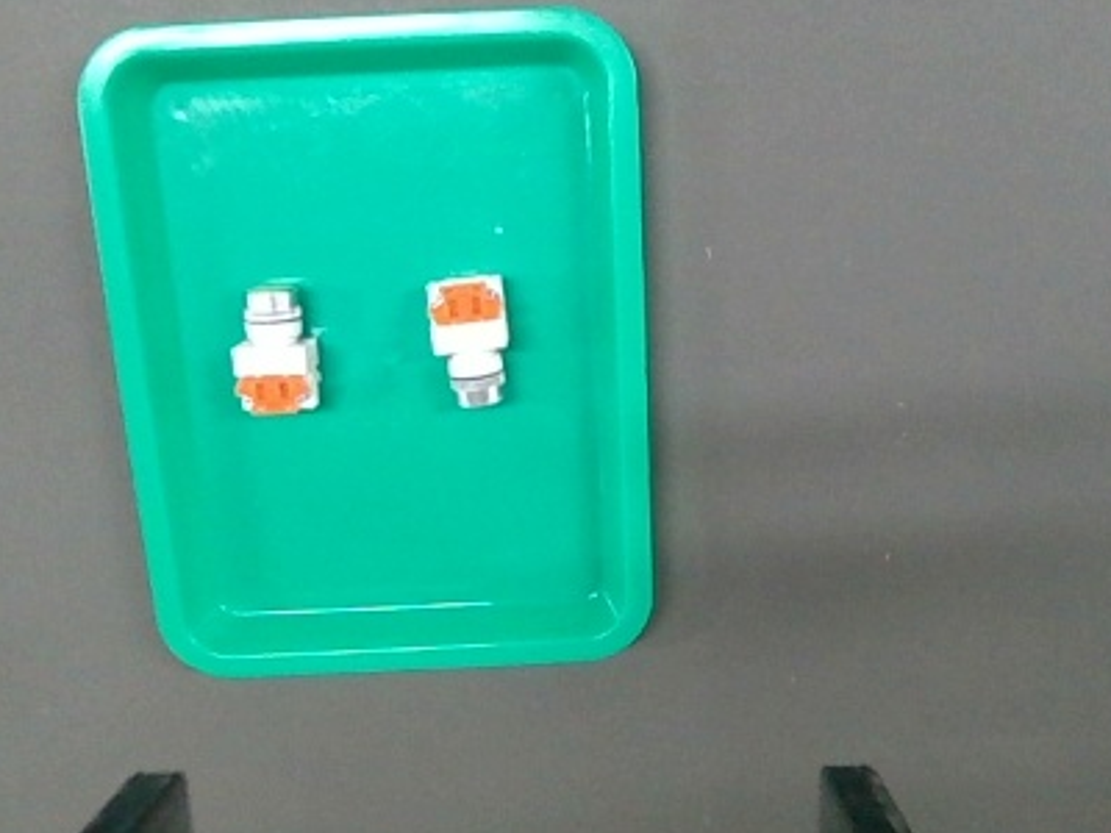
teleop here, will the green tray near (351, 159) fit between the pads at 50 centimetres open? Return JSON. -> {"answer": true}
